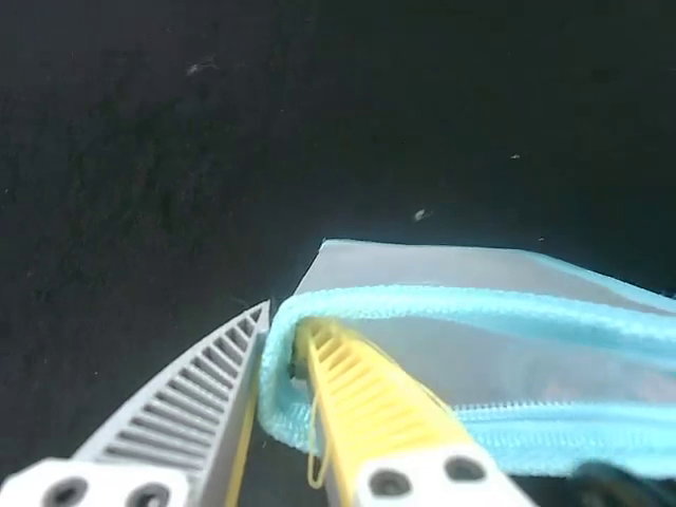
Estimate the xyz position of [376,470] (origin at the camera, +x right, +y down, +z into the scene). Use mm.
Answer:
(8, 34, 75)

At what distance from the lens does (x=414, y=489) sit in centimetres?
7.1

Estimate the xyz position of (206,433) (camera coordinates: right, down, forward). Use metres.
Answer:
(-0.022, 0.035, 0.090)

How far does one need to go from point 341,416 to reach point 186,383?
0.109 feet

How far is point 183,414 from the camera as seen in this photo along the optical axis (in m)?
0.093

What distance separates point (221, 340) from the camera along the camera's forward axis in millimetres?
120

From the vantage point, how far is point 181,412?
0.094m

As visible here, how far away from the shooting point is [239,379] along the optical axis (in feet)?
0.344

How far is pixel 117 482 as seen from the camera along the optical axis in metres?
0.070

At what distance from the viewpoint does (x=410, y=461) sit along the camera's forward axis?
76 mm

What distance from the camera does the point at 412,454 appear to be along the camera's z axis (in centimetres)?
7.8

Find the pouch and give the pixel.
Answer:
(454, 360)
